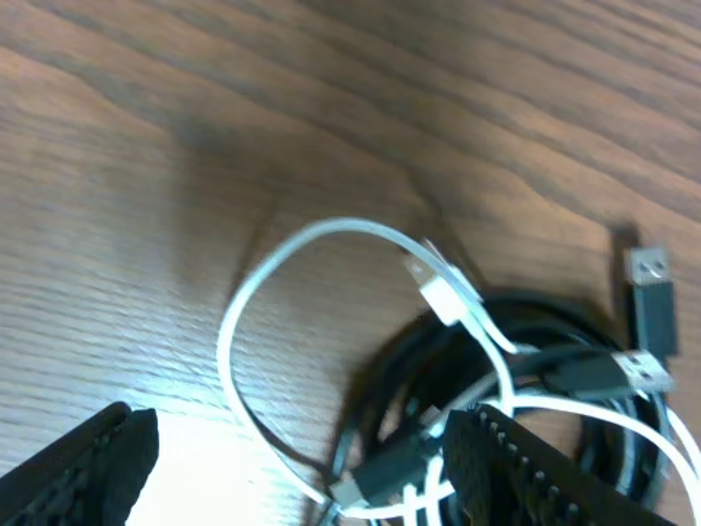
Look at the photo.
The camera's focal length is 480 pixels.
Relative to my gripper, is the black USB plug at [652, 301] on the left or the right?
Right.

